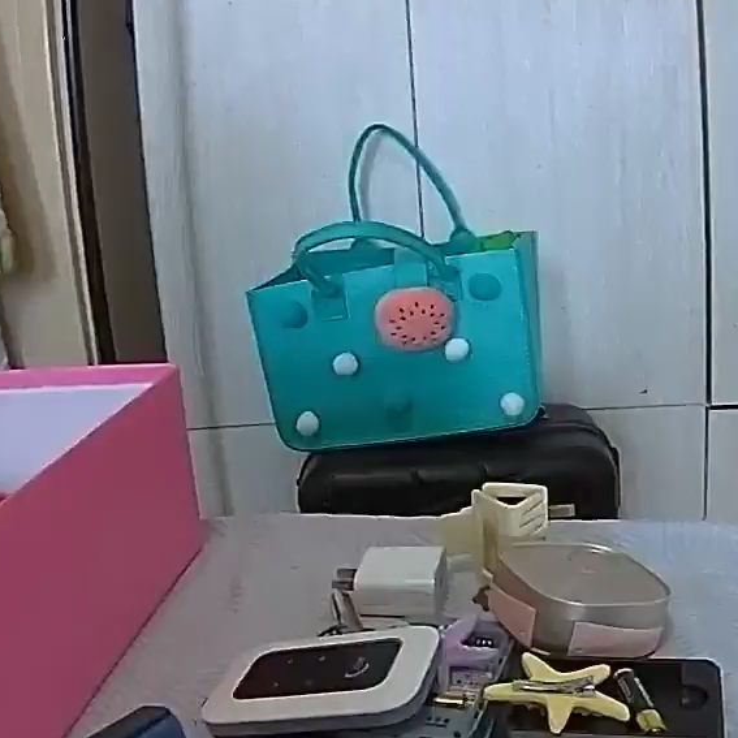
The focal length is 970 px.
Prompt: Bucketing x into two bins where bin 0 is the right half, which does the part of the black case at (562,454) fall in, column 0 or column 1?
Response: Column 0.

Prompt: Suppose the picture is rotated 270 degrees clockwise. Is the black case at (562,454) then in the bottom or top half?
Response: Top.

